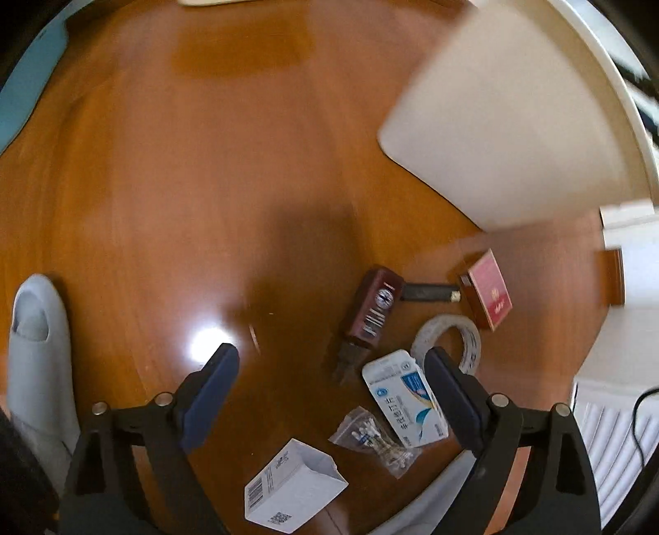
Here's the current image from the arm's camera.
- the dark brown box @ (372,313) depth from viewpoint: 19.6 cm
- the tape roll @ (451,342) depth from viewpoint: 23.6 cm
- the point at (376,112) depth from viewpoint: 23.2 cm
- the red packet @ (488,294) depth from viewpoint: 23.6 cm
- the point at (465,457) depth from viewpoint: 23.1 cm
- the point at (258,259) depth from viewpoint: 19.4 cm
